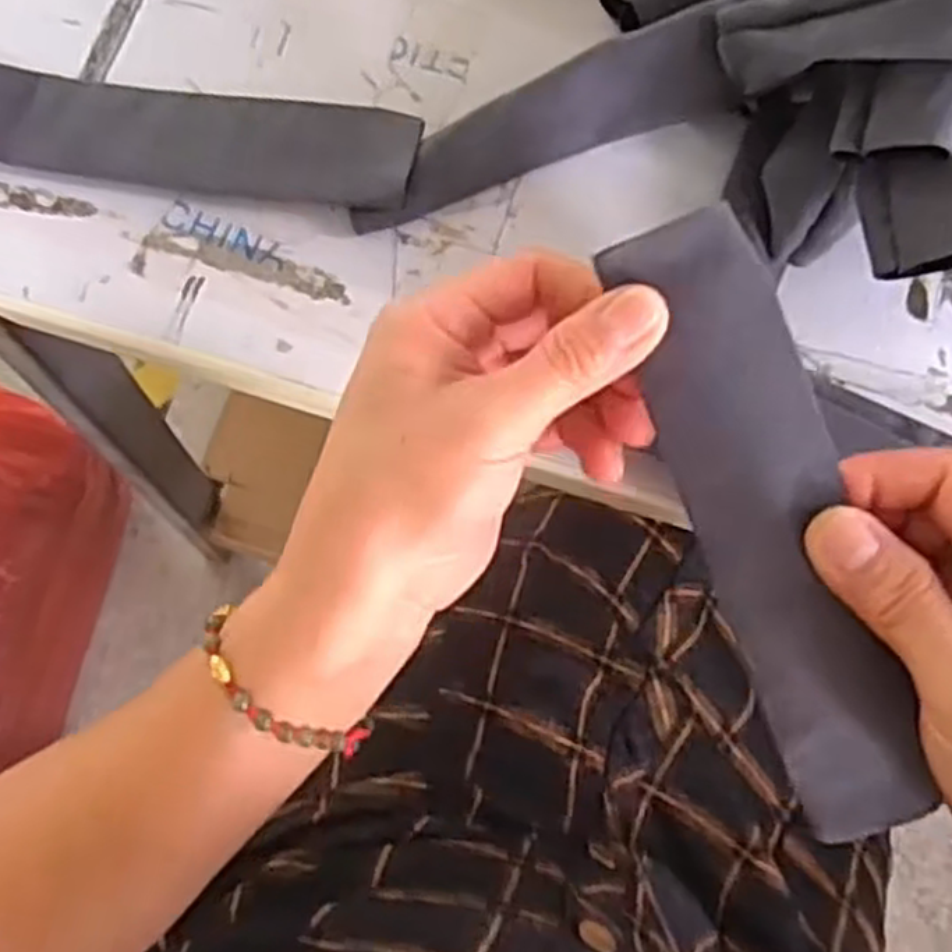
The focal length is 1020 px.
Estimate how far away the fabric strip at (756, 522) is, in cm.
29.5
